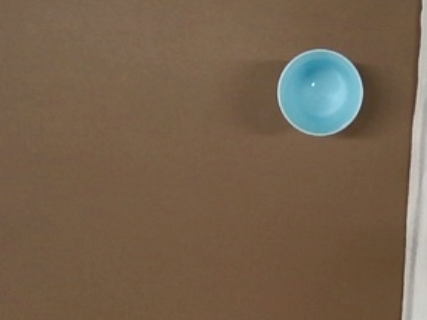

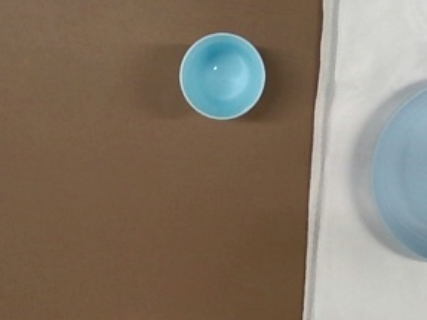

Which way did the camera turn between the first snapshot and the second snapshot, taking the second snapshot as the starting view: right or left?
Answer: left
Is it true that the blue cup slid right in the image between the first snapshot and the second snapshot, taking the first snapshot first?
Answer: no
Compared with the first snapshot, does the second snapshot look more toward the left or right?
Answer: right
